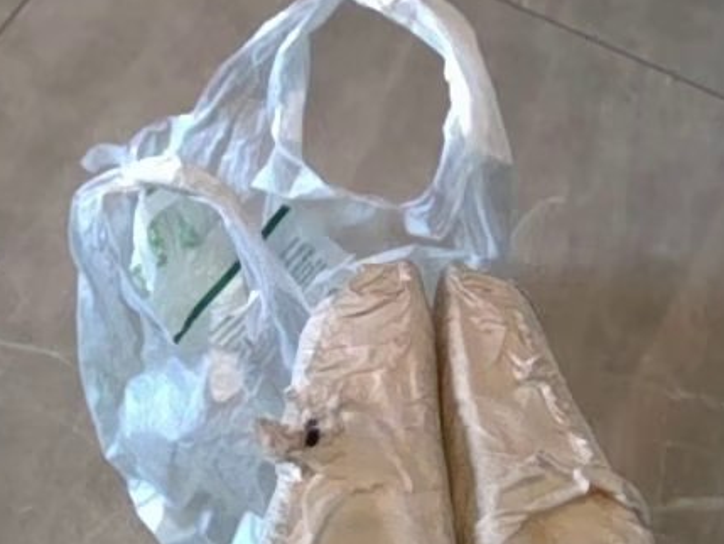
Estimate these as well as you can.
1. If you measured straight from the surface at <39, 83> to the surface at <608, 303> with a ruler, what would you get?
0.46 meters
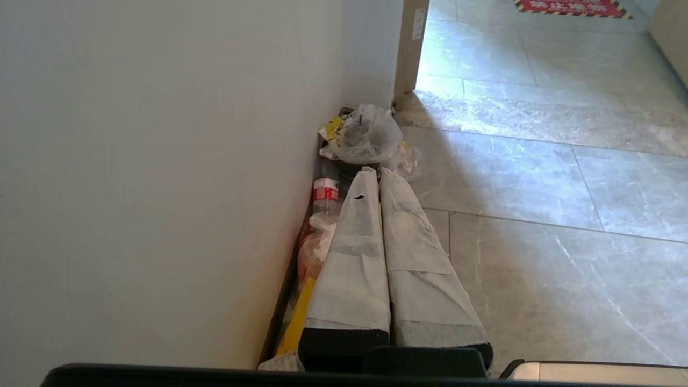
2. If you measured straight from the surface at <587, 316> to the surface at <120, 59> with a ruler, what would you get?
0.96 meters
